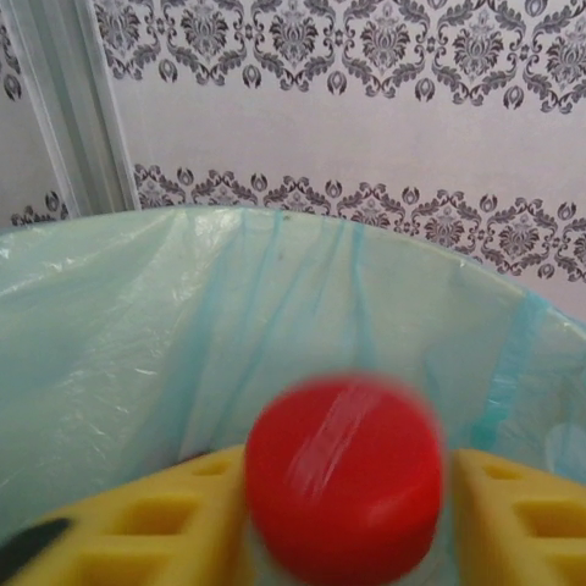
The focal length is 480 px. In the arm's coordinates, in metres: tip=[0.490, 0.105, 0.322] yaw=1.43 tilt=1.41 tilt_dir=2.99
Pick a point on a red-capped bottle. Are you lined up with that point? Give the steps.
Red-capped bottle: at (342, 475)
Where the gripper would land if lowered vertically: (357, 472)
Gap right in the image ≈ -0.003 m
Gap up in the image ≈ -0.013 m
Image right, in the arm's axes = (cos(yaw), sin(yaw)) = (cos(1.43), sin(1.43)) = (0.140, 0.990)
Image up, in the arm's axes = (-sin(yaw), cos(yaw)) = (-0.990, 0.140)
Move = gap right · image right + gap up · image up = -0.003 · (0.140, 0.990) + (-0.013) · (-0.990, 0.140) = (0.012, -0.005) m
Goal = tip + move = (0.490, 0.105) + (0.012, -0.005) = (0.502, 0.100) m
Distance to move = √(0.012² + (-0.005)²) = 0.013 m
Lined up (within 0.02 m)? 0.013 < 0.02, so yes
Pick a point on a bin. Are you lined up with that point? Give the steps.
Bin: at (117, 330)
Where the gripper would land if lowered vertically: (357, 472)
Gap right in the image ≈ -0.095 m
Gap up in the image ≈ 0.096 m
Image right, in the arm's axes = (cos(yaw), sin(yaw)) = (cos(1.43), sin(1.43)) = (0.140, 0.990)
Image up, in the arm's axes = (-sin(yaw), cos(yaw)) = (-0.990, 0.140)
Move = gap right · image right + gap up · image up = -0.095 · (0.140, 0.990) + 0.096 · (-0.990, 0.140) = (-0.108, -0.081) m
Goal = tip + move = (0.490, 0.105) + (-0.108, -0.081) = (0.382, 0.024) m
Distance to move = √((-0.108)² + (-0.081)²) = 0.135 m
Lined up (within 0.02 m)? 0.135 ≥ 0.02, so no
